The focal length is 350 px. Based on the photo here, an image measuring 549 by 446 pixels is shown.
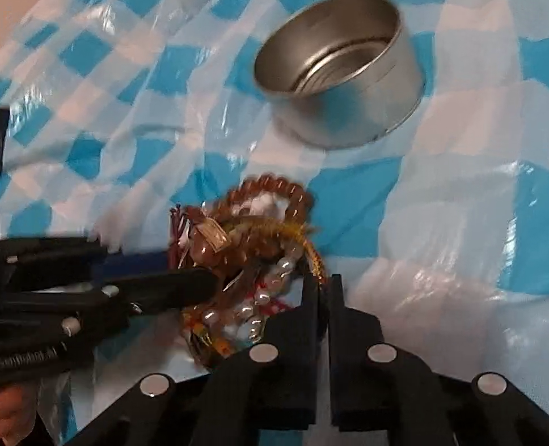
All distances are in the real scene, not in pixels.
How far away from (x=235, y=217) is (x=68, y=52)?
14.61 inches

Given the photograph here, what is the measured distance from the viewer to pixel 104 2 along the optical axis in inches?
14.89

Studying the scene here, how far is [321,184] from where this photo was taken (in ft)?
0.641

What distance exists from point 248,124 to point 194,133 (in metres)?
0.054

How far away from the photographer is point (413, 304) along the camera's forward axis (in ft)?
0.431

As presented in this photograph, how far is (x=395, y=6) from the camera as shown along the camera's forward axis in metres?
0.163

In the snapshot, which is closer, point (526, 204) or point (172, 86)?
point (526, 204)

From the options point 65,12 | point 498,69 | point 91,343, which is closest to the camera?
point 91,343

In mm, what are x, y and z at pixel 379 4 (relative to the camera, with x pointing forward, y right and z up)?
(184, 63, 140)

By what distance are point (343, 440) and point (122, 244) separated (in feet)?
0.580

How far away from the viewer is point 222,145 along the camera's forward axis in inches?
10.07

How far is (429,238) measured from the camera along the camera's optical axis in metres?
0.141

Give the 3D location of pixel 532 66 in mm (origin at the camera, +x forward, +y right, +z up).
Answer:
(143, 144, 88)

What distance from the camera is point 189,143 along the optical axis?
282 millimetres

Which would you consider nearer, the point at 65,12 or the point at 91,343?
the point at 91,343

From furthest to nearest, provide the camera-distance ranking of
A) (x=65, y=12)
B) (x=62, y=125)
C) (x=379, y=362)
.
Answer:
(x=65, y=12), (x=62, y=125), (x=379, y=362)

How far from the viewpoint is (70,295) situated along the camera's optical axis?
0.120 metres

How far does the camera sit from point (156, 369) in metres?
0.170

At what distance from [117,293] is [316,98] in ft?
0.433

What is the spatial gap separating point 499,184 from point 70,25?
511 millimetres

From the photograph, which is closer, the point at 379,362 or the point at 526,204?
the point at 379,362

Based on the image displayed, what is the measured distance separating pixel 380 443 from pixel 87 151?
1.269 ft

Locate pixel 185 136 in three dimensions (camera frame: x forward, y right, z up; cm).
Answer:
(29.0, -7.8, 7.3)
